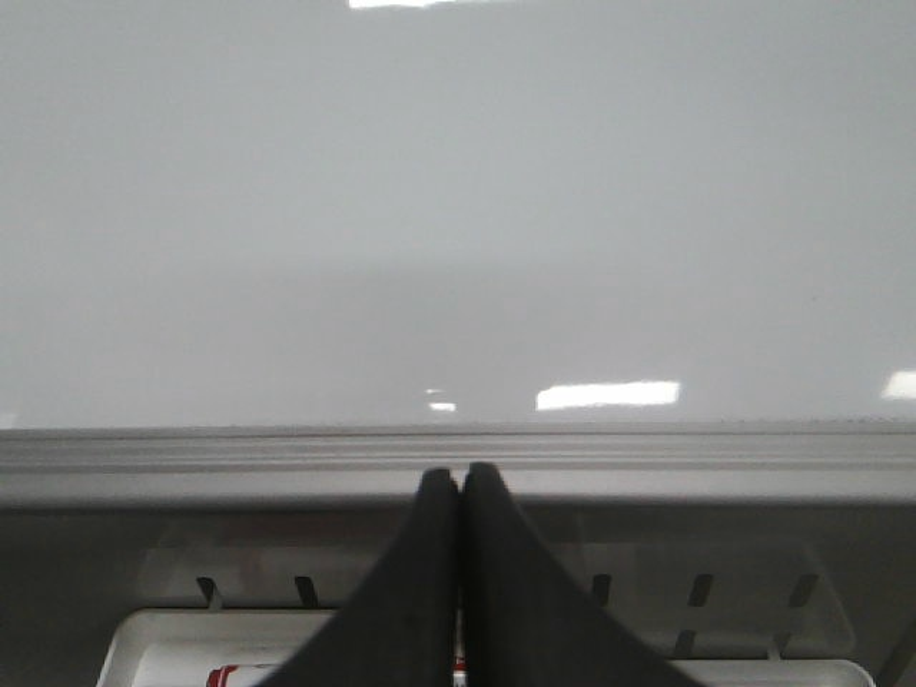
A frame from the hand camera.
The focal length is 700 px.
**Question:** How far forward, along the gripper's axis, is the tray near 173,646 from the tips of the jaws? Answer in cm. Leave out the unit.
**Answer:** 12.8

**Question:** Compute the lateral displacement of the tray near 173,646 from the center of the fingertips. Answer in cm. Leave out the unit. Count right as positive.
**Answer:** -11.7

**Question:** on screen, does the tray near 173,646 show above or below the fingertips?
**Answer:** Below

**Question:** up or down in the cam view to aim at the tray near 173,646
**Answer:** down

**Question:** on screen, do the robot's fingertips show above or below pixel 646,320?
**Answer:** Below

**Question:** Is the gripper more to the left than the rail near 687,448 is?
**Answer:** Yes

